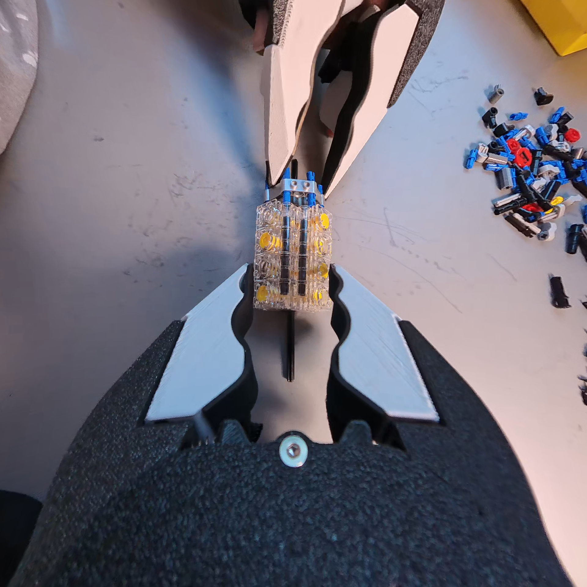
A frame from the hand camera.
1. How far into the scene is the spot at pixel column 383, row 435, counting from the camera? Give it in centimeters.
6.4 cm
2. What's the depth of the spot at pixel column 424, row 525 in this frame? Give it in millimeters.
42 mm
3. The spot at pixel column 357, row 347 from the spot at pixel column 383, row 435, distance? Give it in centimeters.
2.6 cm
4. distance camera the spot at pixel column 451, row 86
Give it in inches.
8.5 in
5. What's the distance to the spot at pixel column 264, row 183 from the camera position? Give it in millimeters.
181 mm
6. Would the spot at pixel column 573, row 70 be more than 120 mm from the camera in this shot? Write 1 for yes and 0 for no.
1
